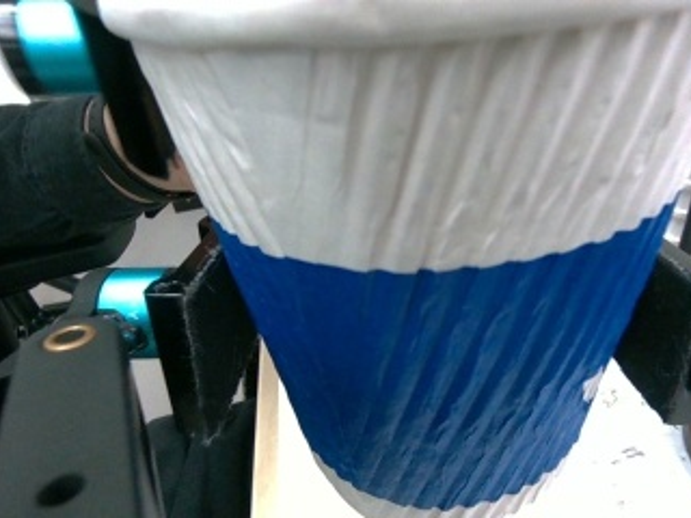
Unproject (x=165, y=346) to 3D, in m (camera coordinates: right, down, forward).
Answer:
(-0.029, 0.014, 0.078)

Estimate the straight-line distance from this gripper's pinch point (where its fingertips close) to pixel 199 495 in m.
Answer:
0.277

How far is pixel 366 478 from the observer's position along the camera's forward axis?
8.5 cm

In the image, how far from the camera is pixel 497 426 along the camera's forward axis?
0.240 ft

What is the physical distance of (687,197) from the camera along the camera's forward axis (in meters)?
0.193

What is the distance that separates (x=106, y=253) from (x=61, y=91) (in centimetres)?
29.7

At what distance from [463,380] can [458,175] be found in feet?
0.106

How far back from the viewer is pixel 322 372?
0.232 feet

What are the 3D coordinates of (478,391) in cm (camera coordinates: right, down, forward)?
(2.0, 2.0, 6.7)

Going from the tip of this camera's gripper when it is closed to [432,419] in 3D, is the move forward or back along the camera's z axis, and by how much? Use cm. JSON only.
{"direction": "back", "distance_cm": 4.0}

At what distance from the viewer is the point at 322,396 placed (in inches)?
2.96

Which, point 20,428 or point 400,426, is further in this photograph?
point 400,426

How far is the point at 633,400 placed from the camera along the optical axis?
0.223m

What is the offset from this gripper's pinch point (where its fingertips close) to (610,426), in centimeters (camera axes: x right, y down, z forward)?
(10.8, 7.4, 10.3)

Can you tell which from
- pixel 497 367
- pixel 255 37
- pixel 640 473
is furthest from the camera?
pixel 640 473

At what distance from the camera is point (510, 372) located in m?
0.066

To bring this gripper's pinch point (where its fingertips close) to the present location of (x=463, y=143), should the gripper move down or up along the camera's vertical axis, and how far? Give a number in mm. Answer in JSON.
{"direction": "up", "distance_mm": 18}

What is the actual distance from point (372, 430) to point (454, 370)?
0.77 inches

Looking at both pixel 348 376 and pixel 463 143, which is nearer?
pixel 463 143

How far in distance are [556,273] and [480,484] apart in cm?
4.7

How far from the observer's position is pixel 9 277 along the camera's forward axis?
0.347m

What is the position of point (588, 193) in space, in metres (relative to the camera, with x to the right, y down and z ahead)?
(0.027, -0.007, 0.051)

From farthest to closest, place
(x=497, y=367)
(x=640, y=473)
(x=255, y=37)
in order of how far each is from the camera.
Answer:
(x=640, y=473) → (x=497, y=367) → (x=255, y=37)

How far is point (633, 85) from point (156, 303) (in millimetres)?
70

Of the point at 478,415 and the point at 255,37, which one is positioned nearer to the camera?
the point at 255,37

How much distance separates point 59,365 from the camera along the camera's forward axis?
6.1cm

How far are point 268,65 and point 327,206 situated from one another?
0.015 meters
